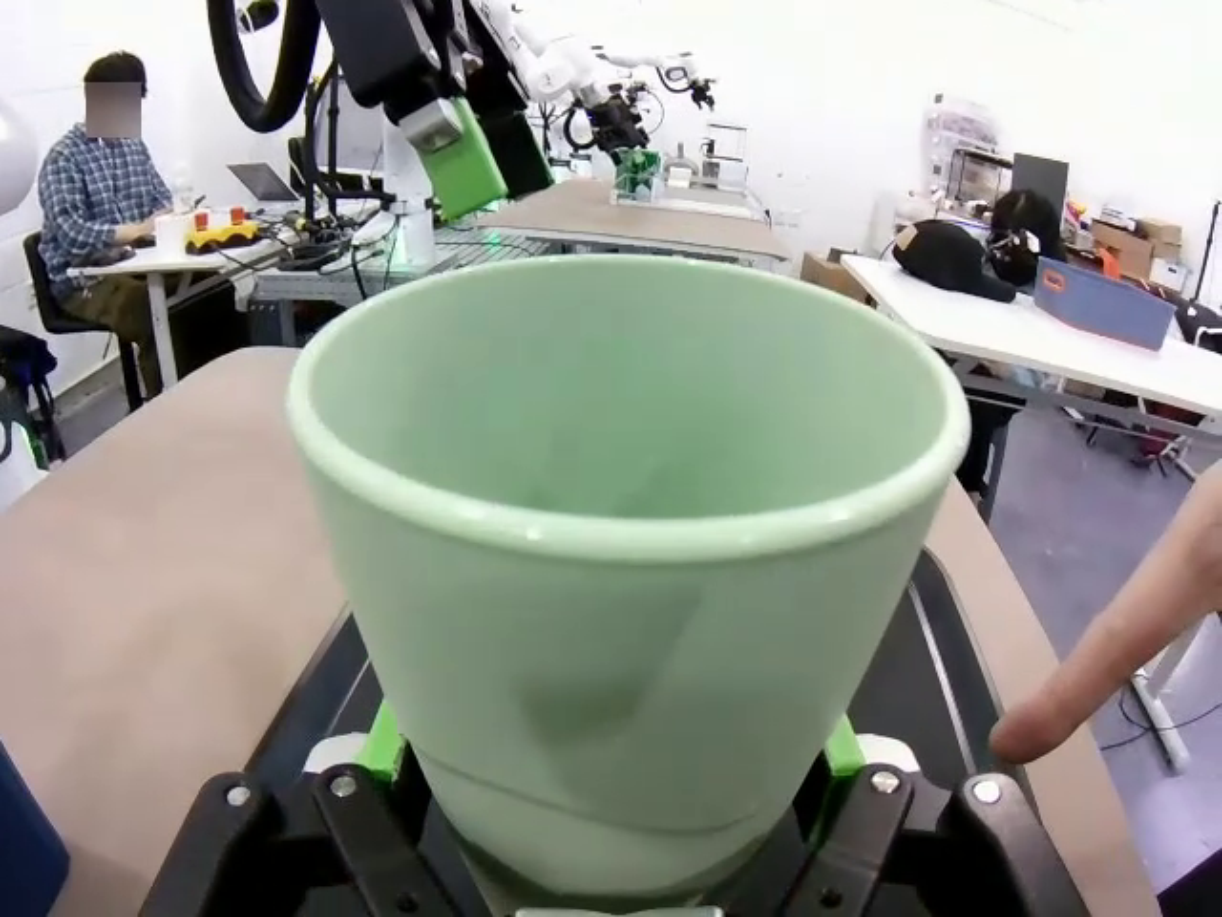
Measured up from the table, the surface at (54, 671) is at 0 cm.
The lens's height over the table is 20 cm.
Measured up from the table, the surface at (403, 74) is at 21 cm.
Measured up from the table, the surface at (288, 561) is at 0 cm.
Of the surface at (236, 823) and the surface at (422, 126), the surface at (422, 126) is higher.
